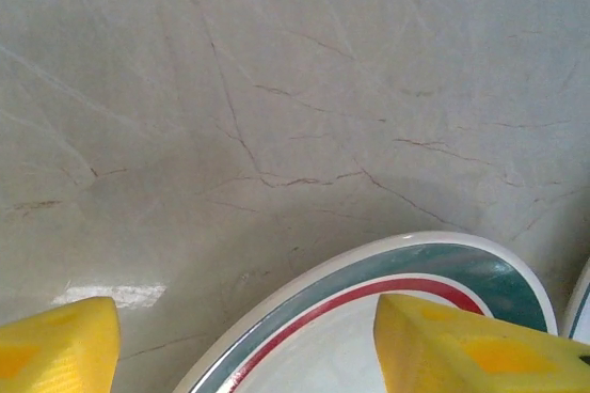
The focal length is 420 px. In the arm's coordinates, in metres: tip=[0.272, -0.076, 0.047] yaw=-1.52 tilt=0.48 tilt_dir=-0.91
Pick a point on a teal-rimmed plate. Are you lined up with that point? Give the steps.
Teal-rimmed plate: pixel (323, 362)
Going straight down, the gripper lands at: (203, 264)
Offset right in the image ≈ 0.039 m
Offset up in the image ≈ -0.040 m
Image right, in the arm's axes = (cos(yaw), sin(yaw)) = (cos(-1.52), sin(-1.52)) = (0.051, -0.999)
Image up, in the arm's axes = (-sin(yaw), cos(yaw)) = (0.999, 0.051)
Move = offset right · image right + offset up · image up = 0.039 · (0.051, -0.999) + (-0.040) · (0.999, 0.051) = (-0.038, -0.041) m
Goal = tip + move = (0.272, -0.076) + (-0.038, -0.041) = (0.234, -0.117) m
Distance to move = √((-0.038)² + (-0.041)²) = 0.056 m
Lined up (within 0.02 m)? 0.056 ≥ 0.02, so no
